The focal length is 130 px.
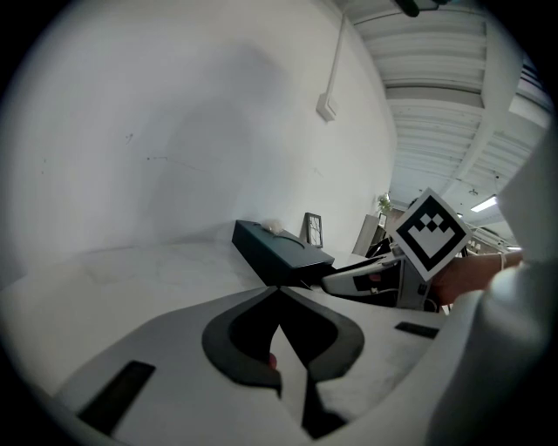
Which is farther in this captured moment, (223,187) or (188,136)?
(223,187)

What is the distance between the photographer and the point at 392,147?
1.337 metres

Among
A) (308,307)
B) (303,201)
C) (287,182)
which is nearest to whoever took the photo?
(308,307)

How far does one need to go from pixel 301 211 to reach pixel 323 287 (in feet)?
1.211

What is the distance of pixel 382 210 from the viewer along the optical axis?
1.191m

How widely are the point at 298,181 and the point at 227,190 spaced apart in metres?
0.255

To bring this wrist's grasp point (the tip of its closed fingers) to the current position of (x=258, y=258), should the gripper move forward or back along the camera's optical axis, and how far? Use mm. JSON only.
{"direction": "forward", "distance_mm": 151}

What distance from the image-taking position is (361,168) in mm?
769

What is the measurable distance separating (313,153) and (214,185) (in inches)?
14.67

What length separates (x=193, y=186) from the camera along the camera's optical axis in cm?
26.5

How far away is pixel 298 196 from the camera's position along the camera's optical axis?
0.481 metres

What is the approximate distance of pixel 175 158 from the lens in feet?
0.721

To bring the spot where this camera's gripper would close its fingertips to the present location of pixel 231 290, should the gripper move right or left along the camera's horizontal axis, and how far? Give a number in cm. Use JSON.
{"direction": "left", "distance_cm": 8.5}

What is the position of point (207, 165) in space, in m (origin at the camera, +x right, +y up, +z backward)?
(-0.162, 0.134, -0.267)

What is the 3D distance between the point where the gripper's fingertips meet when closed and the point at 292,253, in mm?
142

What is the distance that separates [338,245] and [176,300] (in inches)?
37.78

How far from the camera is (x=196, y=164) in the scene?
9.89 inches

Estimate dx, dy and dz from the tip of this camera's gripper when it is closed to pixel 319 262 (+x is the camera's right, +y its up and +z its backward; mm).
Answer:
(71, -22, -132)

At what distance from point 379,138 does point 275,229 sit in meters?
1.328

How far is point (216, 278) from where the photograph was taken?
8.31 inches

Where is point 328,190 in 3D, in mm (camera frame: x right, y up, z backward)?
(235, 157, -590)

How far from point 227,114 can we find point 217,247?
328mm

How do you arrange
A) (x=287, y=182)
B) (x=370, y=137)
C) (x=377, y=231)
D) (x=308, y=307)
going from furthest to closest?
(x=377, y=231), (x=370, y=137), (x=287, y=182), (x=308, y=307)

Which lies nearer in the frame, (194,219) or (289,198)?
(194,219)

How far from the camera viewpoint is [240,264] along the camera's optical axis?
27.7cm

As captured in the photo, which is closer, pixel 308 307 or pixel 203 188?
pixel 308 307

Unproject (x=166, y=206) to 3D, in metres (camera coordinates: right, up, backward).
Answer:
(-0.247, 0.038, -0.237)
